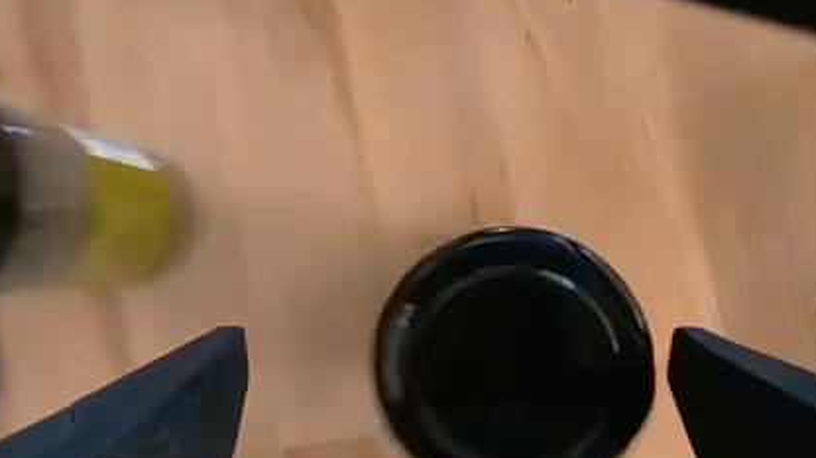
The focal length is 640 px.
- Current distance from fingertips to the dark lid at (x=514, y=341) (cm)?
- 1.2 centimetres
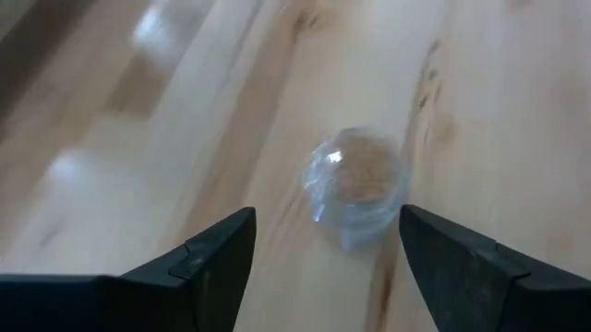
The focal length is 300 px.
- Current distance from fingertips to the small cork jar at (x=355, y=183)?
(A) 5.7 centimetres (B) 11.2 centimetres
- A
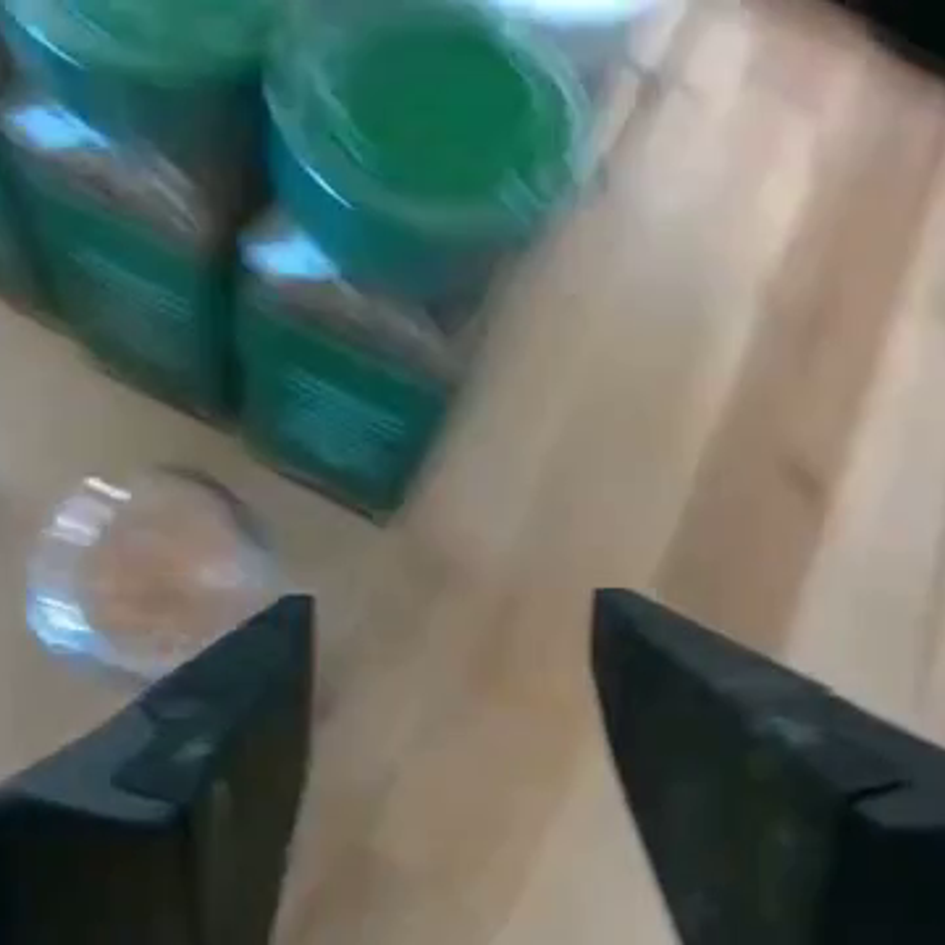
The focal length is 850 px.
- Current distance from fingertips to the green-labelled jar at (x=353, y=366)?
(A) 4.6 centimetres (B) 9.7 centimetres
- A
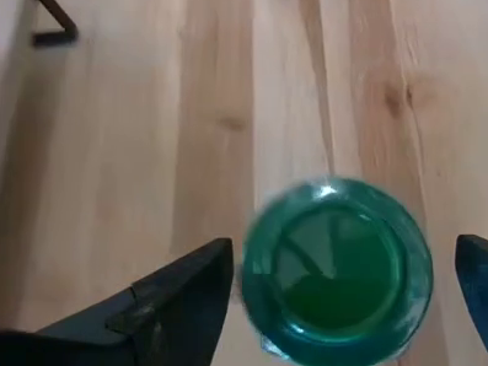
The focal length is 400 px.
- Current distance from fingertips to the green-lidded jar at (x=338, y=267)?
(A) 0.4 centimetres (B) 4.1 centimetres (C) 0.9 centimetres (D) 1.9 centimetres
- D
